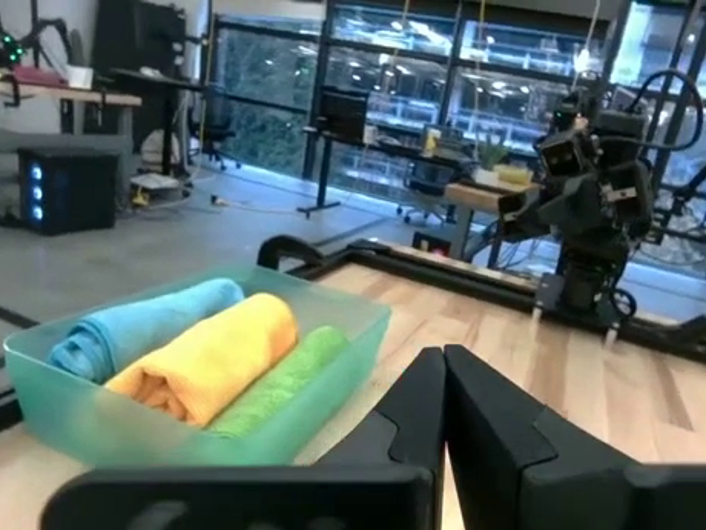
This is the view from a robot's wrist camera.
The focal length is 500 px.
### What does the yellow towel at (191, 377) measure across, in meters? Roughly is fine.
Just about 0.06 m.

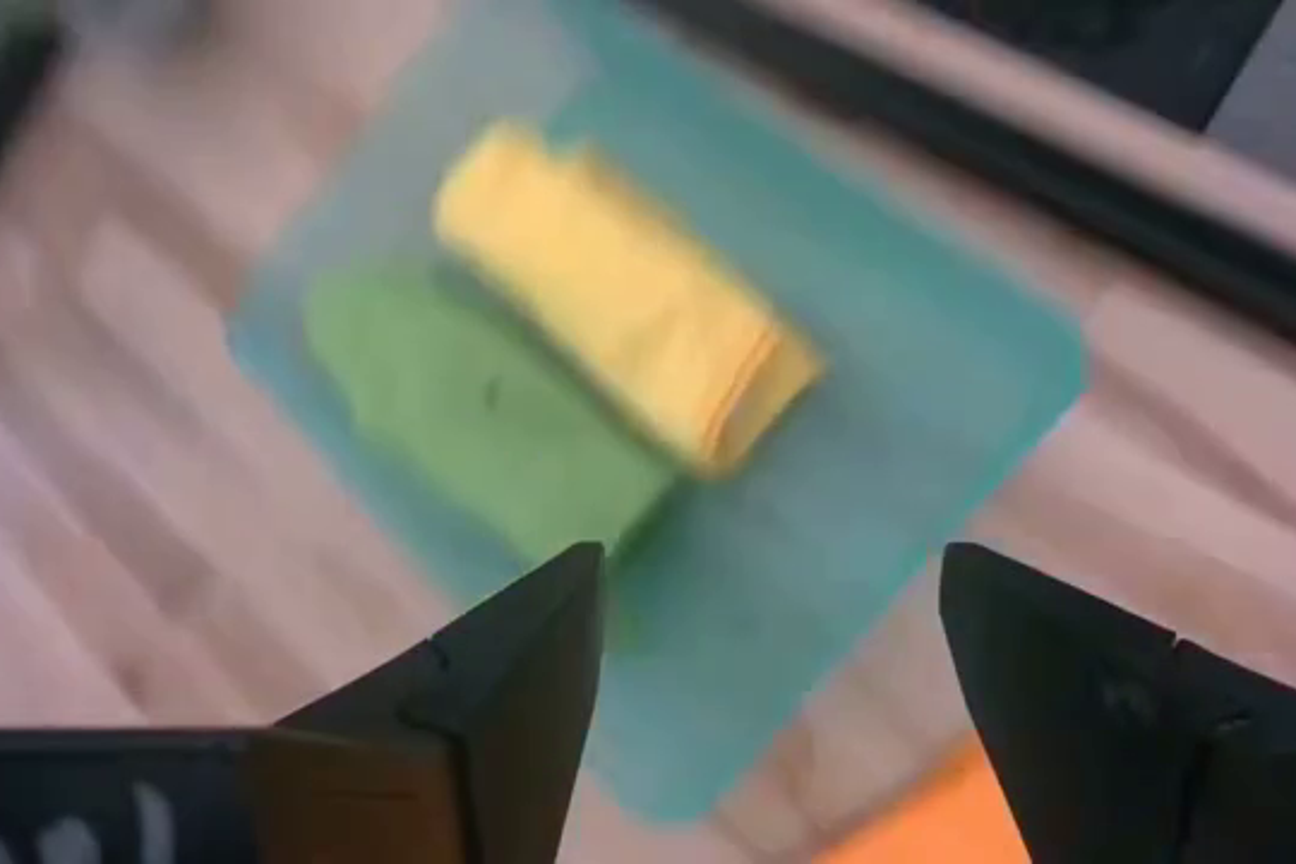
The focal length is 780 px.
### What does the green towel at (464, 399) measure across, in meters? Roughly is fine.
Just about 0.06 m.

